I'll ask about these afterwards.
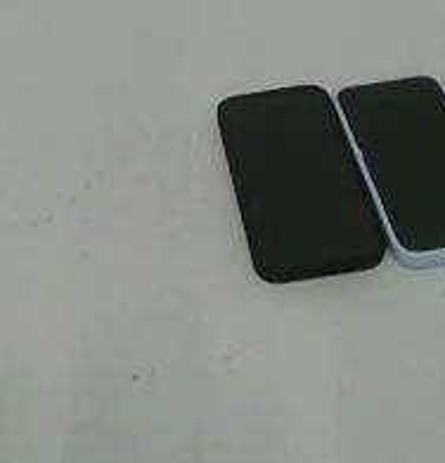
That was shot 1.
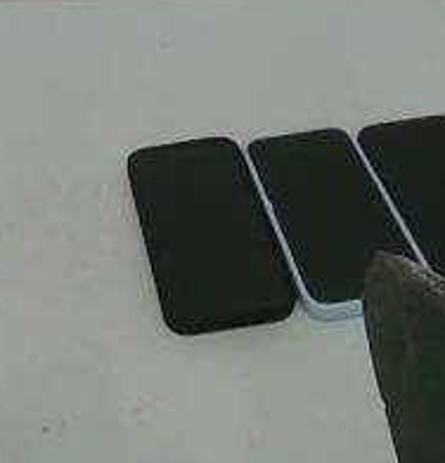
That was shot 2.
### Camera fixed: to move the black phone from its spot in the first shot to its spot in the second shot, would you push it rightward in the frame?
No.

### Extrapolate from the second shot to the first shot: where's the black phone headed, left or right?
Right.

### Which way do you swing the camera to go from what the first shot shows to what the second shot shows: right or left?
Right.

